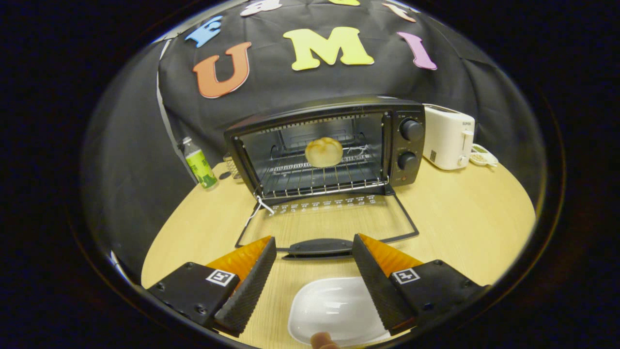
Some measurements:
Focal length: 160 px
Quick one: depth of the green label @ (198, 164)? ~38.0cm.
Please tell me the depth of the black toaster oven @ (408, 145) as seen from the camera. ~21.9cm.
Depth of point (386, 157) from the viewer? ~24.4cm.
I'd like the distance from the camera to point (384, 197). ~28.8cm.
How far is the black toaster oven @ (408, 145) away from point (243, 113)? ~59.9cm.
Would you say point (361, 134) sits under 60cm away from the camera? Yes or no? Yes.
